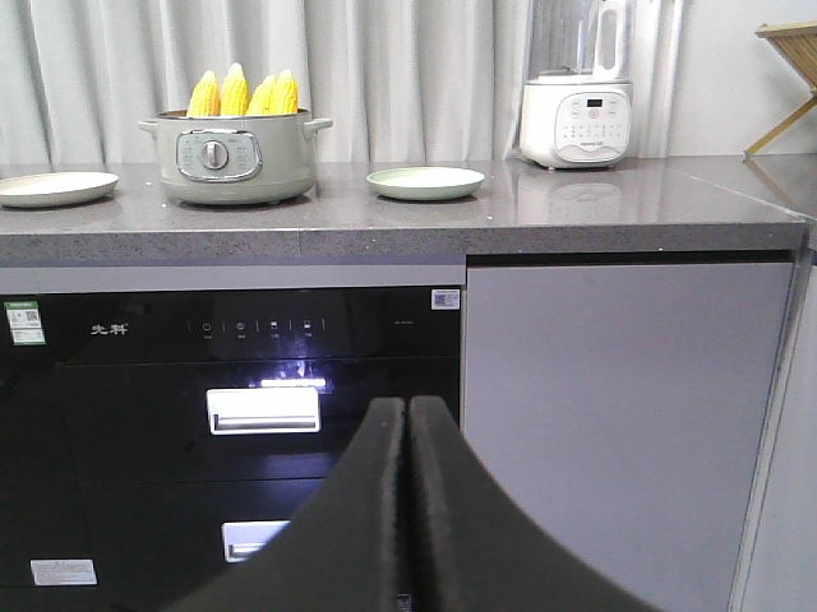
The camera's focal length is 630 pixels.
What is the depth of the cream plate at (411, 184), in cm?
105.4
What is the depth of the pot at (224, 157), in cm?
94.3
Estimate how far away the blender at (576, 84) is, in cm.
119.5
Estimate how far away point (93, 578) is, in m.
1.052
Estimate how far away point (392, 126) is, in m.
1.443
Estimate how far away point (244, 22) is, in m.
1.358
